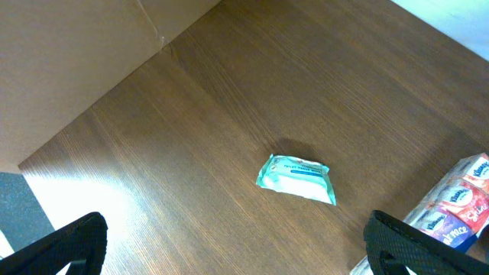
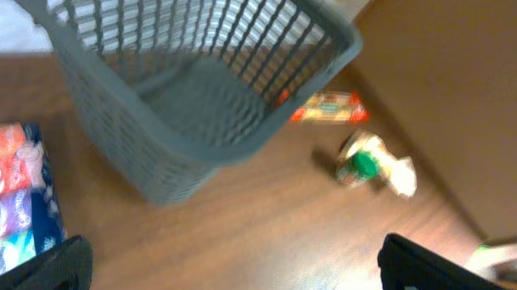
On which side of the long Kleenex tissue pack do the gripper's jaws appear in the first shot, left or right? Left.
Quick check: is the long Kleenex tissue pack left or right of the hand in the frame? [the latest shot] Left.
